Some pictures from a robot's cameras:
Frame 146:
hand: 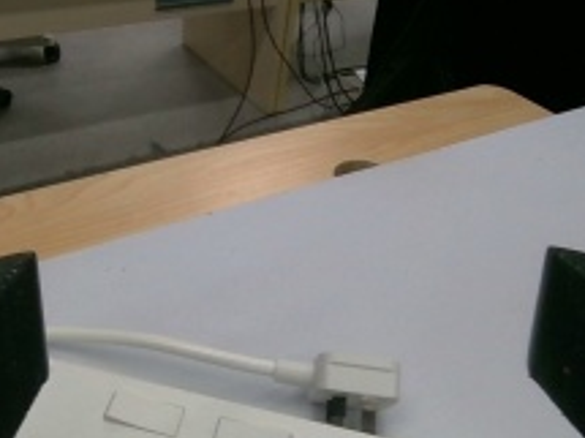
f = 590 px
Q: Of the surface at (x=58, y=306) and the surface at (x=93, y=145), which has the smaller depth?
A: the surface at (x=58, y=306)
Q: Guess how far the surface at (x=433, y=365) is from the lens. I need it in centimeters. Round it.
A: 30 centimetres
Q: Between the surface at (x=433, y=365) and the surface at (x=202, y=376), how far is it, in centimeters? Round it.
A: 12 centimetres
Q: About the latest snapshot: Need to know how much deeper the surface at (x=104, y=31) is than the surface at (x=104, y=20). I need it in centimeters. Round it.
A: 84 centimetres
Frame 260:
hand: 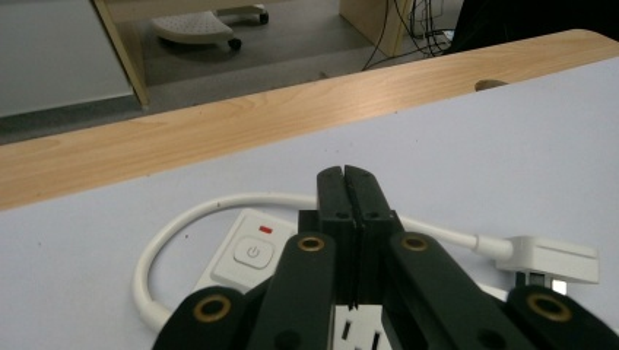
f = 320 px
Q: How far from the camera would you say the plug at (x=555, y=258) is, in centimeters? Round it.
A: 15 centimetres
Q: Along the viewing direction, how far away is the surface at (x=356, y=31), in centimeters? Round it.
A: 183 centimetres
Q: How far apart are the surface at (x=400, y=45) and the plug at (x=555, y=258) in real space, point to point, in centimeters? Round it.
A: 166 centimetres
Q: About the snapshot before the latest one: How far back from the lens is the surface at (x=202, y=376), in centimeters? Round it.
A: 27 centimetres
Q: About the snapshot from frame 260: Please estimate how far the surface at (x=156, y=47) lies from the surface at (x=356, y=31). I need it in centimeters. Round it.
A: 111 centimetres
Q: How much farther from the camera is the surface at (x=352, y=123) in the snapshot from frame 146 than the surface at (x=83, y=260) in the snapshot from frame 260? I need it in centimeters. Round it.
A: 35 centimetres
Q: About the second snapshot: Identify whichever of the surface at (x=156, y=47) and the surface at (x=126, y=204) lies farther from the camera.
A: the surface at (x=156, y=47)
